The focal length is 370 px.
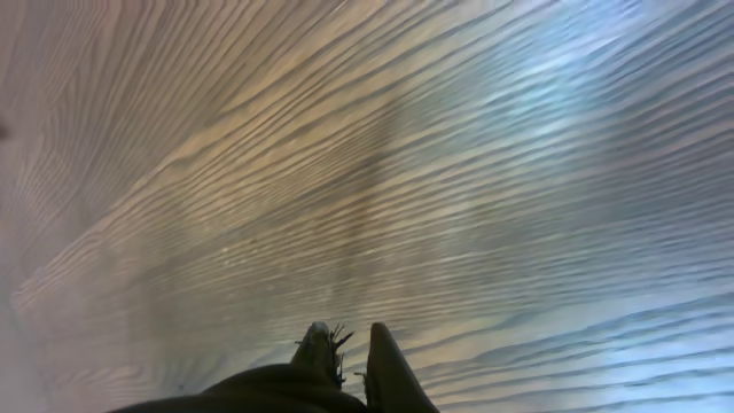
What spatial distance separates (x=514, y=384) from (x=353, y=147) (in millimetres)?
137

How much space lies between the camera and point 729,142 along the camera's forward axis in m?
0.12

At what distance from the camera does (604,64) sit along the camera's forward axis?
0.13 metres

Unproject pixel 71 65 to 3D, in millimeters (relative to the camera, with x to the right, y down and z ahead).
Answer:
(-249, -118, 314)

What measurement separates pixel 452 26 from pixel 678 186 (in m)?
0.10

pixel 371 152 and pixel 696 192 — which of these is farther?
pixel 371 152

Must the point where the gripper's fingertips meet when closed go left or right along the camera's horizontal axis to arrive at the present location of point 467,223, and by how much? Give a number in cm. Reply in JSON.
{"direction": "right", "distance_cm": 4.6}

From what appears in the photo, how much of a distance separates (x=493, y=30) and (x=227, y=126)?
0.535 feet

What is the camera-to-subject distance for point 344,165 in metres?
0.19

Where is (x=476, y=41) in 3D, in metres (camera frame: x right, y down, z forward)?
(0.044, -0.064, 0.145)

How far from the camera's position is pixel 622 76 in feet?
0.41

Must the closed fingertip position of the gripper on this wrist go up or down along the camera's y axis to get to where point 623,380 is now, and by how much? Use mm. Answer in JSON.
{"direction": "down", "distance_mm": 36}

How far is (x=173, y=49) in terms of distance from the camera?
0.24 metres

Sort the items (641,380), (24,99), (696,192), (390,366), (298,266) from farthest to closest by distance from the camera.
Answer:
(24,99), (298,266), (641,380), (696,192), (390,366)

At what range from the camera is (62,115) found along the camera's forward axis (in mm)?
347

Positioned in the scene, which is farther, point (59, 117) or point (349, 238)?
point (59, 117)

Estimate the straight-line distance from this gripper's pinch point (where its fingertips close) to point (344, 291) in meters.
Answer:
0.12

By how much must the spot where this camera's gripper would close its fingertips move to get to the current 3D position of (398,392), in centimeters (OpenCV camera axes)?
(0.6, -0.5, -3.5)

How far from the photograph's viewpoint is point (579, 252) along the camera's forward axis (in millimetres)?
145

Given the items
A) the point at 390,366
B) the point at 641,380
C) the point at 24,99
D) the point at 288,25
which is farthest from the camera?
the point at 24,99

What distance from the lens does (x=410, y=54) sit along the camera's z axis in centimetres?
16.0

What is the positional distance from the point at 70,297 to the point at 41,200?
12.6 centimetres

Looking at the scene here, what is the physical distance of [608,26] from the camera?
0.403 ft

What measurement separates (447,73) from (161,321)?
338 mm

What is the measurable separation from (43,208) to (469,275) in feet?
1.64

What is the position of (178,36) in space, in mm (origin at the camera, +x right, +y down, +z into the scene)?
(-118, -107, 235)

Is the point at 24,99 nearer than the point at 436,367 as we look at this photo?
No
